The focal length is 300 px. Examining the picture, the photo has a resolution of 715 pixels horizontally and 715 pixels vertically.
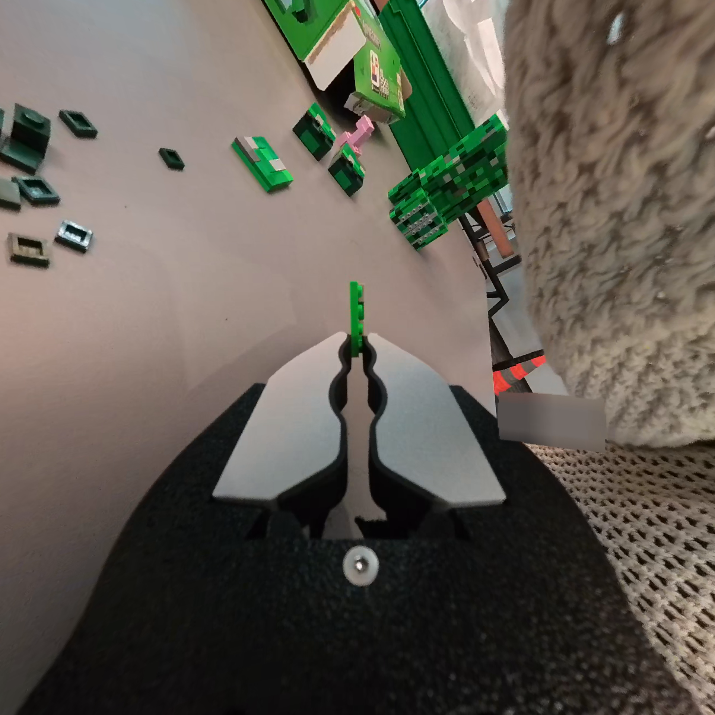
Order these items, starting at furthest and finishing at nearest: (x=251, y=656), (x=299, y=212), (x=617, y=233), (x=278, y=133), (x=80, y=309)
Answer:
(x=278, y=133) > (x=299, y=212) > (x=80, y=309) > (x=617, y=233) > (x=251, y=656)

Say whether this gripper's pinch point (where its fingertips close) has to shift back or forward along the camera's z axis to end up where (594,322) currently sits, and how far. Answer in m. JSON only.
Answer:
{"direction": "back", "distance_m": 0.070}

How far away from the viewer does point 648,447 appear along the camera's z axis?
109mm

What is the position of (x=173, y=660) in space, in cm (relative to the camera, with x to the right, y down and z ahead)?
(-2.5, 4.0, 4.0)

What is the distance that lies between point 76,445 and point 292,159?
0.244m

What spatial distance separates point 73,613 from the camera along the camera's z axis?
0.071 metres

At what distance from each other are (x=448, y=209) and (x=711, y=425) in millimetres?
381

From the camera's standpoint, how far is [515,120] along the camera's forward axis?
79 mm

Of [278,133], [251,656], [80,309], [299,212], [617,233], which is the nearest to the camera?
[251,656]

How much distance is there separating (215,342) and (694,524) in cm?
16.5

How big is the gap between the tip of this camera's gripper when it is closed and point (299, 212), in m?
0.130

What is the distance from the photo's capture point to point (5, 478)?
0.071 meters

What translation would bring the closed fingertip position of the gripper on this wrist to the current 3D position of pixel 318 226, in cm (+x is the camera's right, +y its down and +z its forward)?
(-3.1, -9.3, 8.9)

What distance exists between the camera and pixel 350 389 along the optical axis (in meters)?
0.188

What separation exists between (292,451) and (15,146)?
13.0 centimetres

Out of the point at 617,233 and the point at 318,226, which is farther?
the point at 318,226

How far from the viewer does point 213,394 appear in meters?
0.118

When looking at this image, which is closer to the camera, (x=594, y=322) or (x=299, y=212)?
(x=594, y=322)

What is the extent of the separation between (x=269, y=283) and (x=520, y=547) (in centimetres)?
15.6

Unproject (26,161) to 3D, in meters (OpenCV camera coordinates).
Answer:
(-0.105, -0.062, 0.095)

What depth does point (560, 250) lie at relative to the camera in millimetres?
73

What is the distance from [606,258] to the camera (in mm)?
65

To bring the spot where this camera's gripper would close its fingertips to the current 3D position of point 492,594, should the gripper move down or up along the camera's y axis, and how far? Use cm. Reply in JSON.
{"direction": "down", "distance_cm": 4.6}

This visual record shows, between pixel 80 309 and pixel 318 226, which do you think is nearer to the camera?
pixel 80 309

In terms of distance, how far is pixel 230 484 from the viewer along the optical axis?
0.217 ft

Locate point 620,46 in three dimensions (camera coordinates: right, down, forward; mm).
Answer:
(43, -51, 49)

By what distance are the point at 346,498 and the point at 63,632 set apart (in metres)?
0.103
